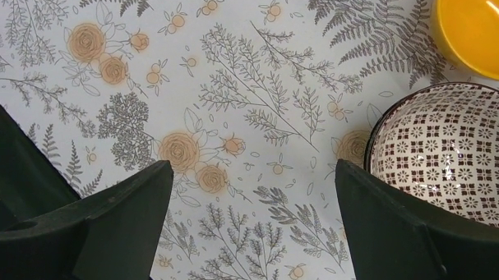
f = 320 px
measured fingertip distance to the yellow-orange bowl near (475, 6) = 24.7 cm
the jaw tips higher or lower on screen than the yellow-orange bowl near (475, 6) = lower
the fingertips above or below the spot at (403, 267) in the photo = above
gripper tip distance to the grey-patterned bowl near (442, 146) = 18.9 cm
